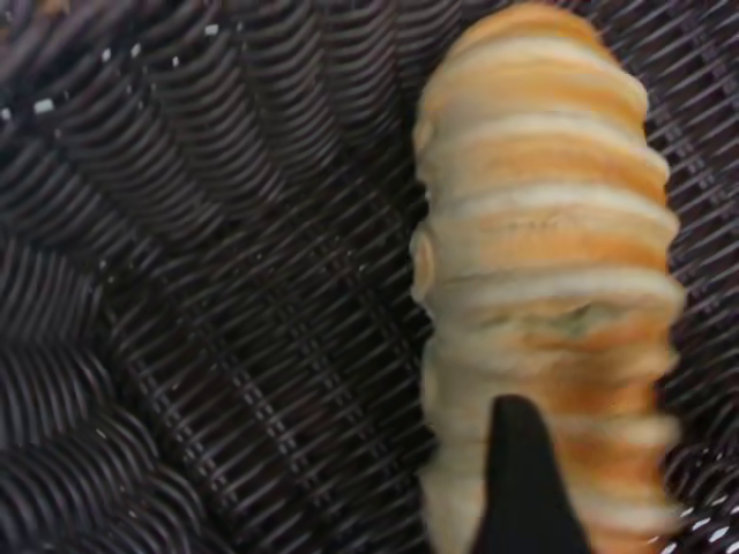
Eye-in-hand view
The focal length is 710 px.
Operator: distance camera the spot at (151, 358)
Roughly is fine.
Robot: 27 centimeters.
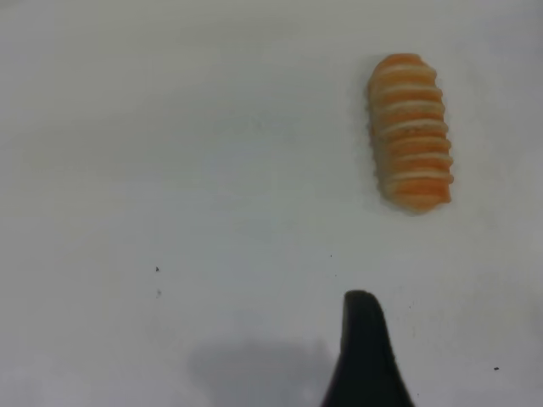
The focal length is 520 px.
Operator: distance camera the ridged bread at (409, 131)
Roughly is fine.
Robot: 45 centimeters.
